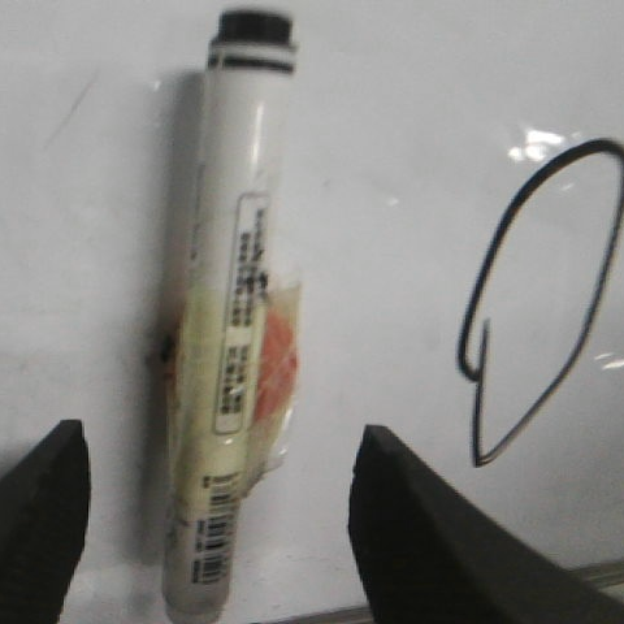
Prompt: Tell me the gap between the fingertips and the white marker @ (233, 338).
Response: about 24 millimeters

